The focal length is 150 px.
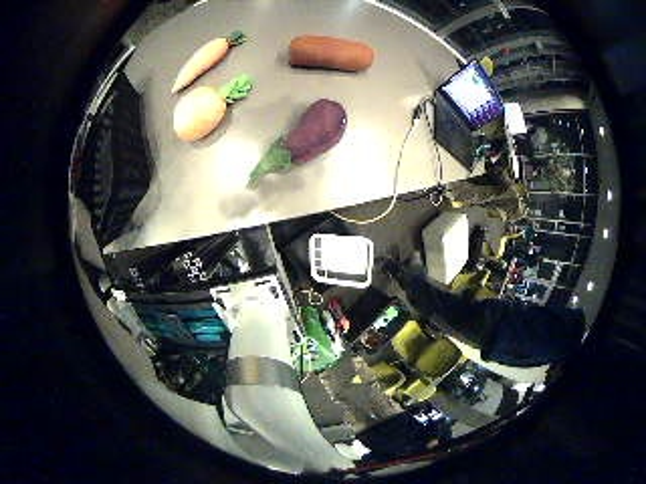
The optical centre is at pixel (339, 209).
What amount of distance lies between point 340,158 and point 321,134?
0.098 m

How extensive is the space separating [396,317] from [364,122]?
1.525 m

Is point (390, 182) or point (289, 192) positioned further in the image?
point (390, 182)

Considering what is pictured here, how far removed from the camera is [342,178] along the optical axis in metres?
0.343

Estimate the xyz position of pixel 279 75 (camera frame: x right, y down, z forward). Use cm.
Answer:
(-14.8, -29.4, 26.9)

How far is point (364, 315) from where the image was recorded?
1.040m

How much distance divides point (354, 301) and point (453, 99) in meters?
1.525

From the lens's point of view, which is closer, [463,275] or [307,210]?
[307,210]

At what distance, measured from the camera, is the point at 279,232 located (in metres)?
0.969

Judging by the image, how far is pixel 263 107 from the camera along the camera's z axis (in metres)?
0.265

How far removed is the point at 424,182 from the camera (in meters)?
0.458

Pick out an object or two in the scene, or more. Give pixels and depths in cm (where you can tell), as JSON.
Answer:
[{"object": "brown potato-shaped toy", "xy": [332, 53]}, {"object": "purple eggplant", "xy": [315, 132], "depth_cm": 24.3}, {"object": "slim pale orange carrot", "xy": [202, 61]}, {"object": "round yellowish turnip-like toy", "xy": [200, 111]}, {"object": "pale table", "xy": [344, 162], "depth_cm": 34.4}, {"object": "small laptop", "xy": [469, 101]}]

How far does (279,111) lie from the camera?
10.99 inches

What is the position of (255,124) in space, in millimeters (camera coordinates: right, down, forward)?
(-180, -159, 261)

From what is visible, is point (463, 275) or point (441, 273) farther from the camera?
point (463, 275)

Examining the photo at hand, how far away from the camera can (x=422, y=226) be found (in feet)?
4.693

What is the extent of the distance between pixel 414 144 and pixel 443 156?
17.3 centimetres

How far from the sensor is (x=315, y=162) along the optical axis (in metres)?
0.318
